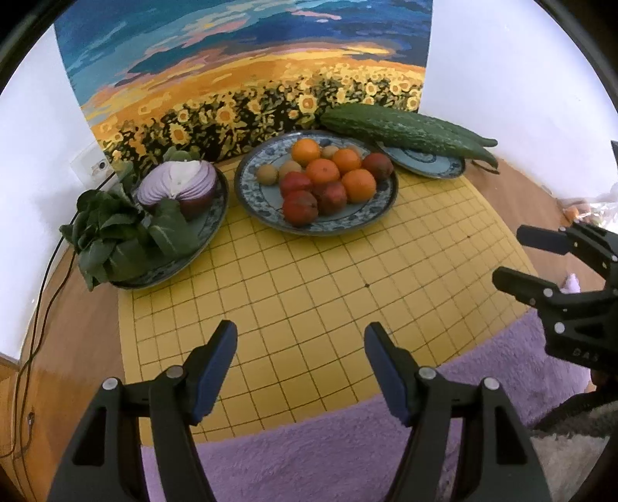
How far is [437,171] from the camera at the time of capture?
10.18 inches

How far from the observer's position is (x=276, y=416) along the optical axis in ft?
0.47

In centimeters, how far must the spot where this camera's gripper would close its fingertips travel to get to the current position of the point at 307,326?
4.9

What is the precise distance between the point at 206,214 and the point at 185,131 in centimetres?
12.2

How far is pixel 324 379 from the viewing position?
0.16 m

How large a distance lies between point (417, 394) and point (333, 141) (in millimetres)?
288

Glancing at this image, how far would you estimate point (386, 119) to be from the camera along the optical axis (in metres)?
0.24

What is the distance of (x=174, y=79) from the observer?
174 mm

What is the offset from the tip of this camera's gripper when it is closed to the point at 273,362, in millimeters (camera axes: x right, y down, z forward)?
(-19, 39, 34)

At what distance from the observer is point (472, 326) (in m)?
0.17

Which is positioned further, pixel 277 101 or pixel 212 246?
pixel 277 101

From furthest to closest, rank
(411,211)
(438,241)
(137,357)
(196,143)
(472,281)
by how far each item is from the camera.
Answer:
(196,143)
(411,211)
(438,241)
(472,281)
(137,357)

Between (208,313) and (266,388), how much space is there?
7.8 cm

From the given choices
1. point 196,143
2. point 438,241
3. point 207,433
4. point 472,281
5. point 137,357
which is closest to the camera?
point 207,433

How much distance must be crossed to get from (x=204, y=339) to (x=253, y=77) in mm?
283

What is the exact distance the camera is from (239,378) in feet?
0.52

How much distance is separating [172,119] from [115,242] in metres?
0.17

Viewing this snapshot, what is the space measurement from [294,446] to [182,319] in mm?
137

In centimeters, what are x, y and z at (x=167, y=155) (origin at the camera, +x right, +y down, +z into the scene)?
(-14.8, -12.3, 21.7)

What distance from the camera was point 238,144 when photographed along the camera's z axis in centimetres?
28.1

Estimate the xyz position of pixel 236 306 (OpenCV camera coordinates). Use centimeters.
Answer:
(-5.1, 3.5, 18.8)

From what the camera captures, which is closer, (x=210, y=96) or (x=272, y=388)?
(x=272, y=388)

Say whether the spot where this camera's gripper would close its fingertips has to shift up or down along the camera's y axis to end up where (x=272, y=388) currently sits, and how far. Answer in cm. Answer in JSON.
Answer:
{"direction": "down", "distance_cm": 5.6}

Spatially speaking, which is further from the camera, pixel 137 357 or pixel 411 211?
pixel 411 211

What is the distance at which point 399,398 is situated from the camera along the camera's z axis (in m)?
0.07

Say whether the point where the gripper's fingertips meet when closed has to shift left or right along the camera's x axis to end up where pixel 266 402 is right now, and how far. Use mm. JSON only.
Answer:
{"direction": "left", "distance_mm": 23}

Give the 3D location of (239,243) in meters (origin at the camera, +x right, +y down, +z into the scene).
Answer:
(-0.056, -0.019, 0.218)
